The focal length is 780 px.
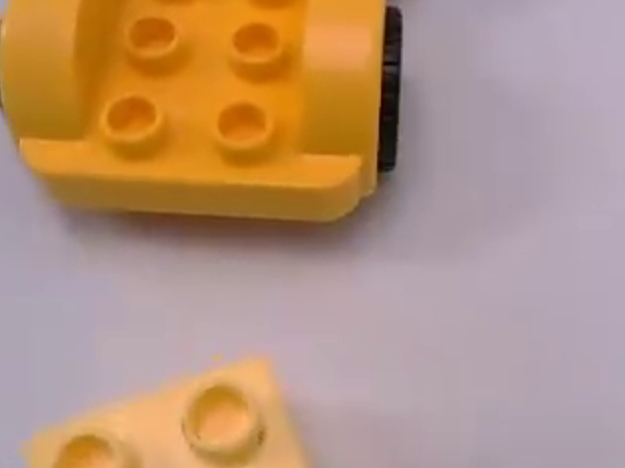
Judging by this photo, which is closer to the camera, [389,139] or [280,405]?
[280,405]

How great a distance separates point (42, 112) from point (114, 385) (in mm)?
42

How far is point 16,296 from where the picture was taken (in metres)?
0.130

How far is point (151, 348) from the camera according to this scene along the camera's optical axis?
12.4 centimetres

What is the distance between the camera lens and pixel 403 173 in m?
0.138

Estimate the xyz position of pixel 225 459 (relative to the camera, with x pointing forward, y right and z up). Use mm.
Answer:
(93, -10, -27)

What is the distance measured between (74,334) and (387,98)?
2.42 inches

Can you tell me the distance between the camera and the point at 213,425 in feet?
0.316

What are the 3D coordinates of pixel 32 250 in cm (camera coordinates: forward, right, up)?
(13.4, -4.6, -0.3)

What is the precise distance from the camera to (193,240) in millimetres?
133

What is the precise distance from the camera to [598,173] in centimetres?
13.7

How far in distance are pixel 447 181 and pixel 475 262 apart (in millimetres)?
17

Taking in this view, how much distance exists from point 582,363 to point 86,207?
0.082 meters

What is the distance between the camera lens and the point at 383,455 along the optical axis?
0.372 ft

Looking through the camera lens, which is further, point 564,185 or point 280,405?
point 564,185

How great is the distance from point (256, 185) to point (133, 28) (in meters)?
0.034

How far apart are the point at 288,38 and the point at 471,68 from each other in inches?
1.67

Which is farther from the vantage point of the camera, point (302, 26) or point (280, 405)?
point (302, 26)

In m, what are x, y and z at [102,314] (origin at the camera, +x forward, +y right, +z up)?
(0.127, -0.033, -0.013)

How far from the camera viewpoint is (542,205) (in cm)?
13.4

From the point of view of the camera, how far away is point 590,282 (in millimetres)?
126
